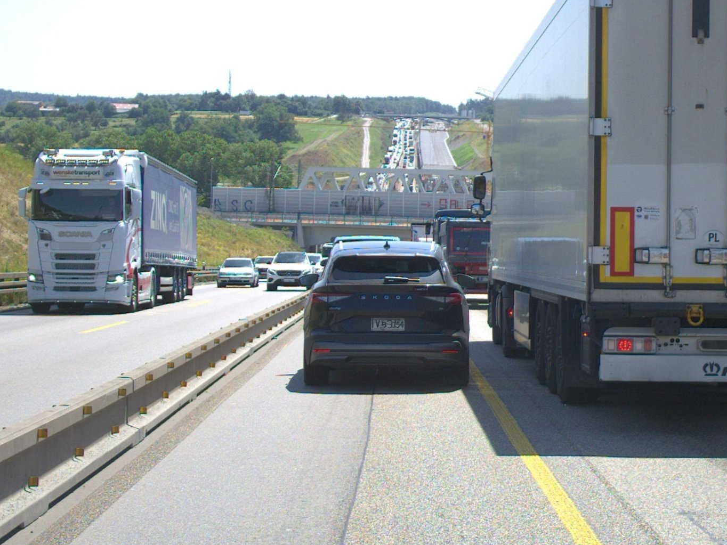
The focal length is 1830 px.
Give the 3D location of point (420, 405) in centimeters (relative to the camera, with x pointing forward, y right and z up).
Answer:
(1755, 55, -127)

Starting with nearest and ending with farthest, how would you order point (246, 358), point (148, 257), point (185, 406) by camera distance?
1. point (185, 406)
2. point (246, 358)
3. point (148, 257)

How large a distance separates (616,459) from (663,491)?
1.75m

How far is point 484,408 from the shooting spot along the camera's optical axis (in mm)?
17226

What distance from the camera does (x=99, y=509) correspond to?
1057cm

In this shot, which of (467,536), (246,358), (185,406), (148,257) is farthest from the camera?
(148,257)

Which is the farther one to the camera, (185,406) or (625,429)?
(185,406)

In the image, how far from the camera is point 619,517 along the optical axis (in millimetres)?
10363

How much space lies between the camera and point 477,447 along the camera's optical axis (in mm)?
13915

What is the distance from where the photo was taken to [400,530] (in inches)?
387

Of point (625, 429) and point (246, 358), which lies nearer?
point (625, 429)

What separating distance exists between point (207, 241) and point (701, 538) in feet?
161

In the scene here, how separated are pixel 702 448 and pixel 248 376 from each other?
8129 millimetres

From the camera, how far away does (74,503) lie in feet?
35.3

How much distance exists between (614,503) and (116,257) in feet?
114

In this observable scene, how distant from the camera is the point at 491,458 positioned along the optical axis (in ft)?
43.0

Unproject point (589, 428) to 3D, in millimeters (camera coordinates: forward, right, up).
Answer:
(15165, 1881, -1290)

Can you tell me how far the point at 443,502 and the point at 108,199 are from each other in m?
36.8

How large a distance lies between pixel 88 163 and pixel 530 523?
35847mm

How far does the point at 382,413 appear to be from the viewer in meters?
16.7

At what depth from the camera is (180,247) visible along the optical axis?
169 feet

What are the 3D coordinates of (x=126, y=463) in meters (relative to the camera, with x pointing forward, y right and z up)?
(12.69, -1.64, -1.31)
